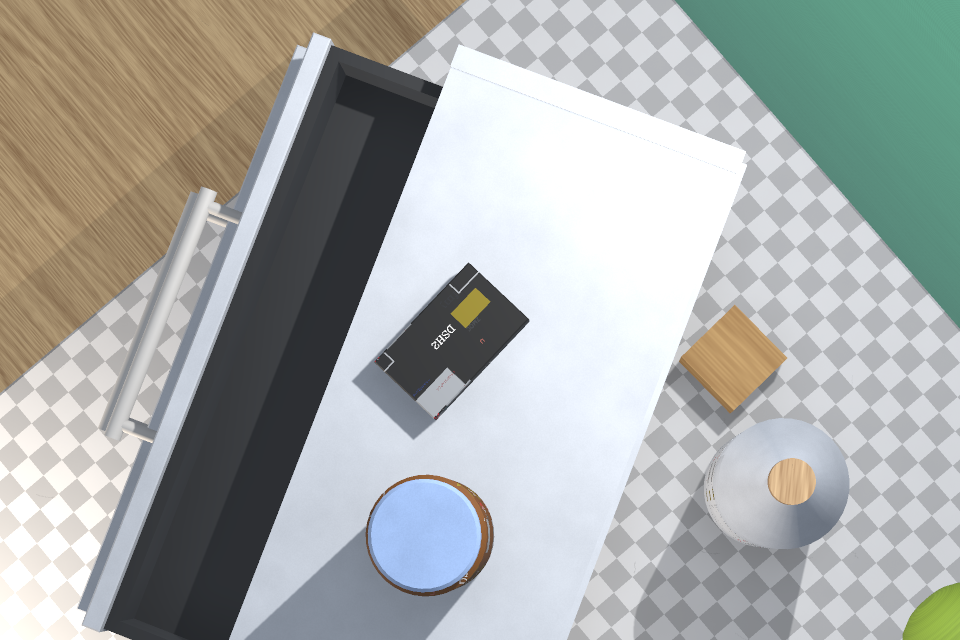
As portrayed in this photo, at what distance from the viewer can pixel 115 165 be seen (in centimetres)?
295.3

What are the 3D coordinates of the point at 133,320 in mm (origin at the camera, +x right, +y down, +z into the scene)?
(-266, 0, 2060)

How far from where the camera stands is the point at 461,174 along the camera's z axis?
1633 millimetres

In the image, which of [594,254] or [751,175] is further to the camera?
[751,175]

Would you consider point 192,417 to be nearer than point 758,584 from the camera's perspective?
Yes

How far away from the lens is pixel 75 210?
2.951 metres

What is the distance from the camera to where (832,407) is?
2032mm

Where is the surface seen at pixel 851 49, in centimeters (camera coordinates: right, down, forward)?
(32.4, -23.6, 233.5)

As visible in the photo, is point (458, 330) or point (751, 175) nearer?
point (458, 330)

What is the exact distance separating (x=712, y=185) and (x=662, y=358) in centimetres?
11.0

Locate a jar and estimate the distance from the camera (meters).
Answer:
[429,535], 1.476 meters

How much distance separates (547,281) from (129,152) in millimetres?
1404

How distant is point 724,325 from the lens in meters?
1.985

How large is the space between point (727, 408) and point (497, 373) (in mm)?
432

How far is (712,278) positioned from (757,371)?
98mm

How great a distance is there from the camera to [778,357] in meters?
1.982

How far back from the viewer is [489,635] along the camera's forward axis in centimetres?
161.0

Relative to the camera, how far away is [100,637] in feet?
6.699

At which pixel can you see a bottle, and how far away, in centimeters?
(777,485), 172.0 centimeters
